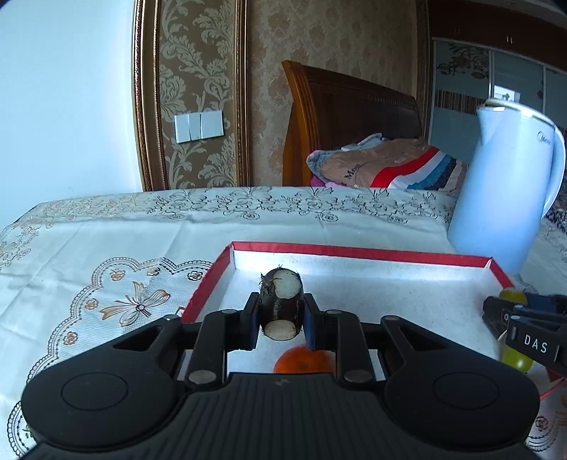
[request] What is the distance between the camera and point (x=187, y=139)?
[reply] 76.3 cm.
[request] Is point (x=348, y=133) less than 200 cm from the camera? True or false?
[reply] True.
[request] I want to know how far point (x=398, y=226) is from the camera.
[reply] 38.8 cm.
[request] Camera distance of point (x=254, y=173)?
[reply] 108.0 cm.
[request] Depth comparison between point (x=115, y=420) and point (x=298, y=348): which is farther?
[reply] Point (x=298, y=348).
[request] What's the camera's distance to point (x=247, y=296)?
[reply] 25.0 cm.
